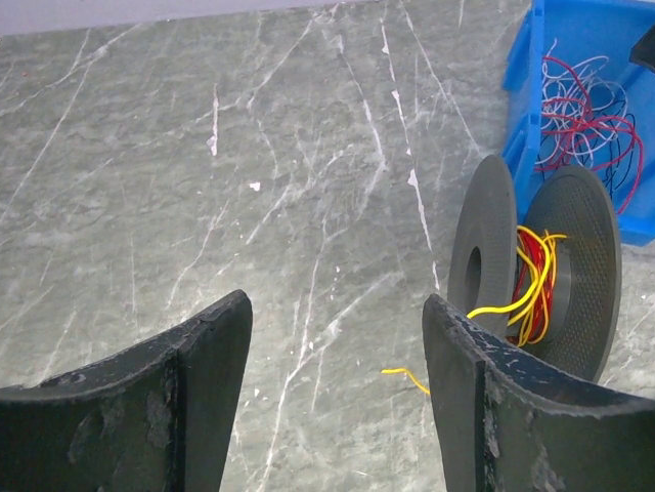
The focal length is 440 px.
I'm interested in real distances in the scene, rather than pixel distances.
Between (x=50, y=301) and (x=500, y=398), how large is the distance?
50.9 centimetres

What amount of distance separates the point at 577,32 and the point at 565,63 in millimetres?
40

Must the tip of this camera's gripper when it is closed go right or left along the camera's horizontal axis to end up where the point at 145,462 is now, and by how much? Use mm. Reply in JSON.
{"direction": "left", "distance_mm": 34}

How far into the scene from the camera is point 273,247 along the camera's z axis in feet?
1.569

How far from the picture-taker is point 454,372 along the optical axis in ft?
0.327

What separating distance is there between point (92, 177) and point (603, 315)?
0.526 meters

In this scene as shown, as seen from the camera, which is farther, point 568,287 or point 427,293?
point 427,293

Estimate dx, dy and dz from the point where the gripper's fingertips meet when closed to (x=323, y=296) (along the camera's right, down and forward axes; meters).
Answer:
(-0.006, 0.034, 0.306)

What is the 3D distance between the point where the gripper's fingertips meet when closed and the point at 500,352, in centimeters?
6.7

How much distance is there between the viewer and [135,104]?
55.7 centimetres

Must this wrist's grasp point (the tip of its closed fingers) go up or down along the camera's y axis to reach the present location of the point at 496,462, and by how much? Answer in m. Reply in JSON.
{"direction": "down", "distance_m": 0.017}

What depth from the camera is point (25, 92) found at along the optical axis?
1.877 ft

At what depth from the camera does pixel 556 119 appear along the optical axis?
1.635 ft

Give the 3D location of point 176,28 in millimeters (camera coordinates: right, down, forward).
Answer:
(-201, -290, 601)

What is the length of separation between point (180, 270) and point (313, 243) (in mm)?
142

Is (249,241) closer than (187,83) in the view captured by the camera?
Yes

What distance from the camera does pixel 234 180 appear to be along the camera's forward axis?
51.1 centimetres

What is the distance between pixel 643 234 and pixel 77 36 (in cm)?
71.7

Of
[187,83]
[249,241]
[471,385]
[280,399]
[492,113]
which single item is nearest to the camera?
[471,385]

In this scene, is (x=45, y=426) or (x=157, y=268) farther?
(x=157, y=268)

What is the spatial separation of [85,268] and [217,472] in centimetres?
43.3

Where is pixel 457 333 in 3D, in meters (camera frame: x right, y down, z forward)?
(0.031, 0.021, 0.103)

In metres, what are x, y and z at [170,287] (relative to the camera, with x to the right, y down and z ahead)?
(-0.162, 0.043, 0.468)

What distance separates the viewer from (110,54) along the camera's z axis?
1.931 feet

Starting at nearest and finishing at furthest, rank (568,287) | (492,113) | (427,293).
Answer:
1. (568,287)
2. (427,293)
3. (492,113)

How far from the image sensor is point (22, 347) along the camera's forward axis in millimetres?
454

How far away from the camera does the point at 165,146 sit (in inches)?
20.97
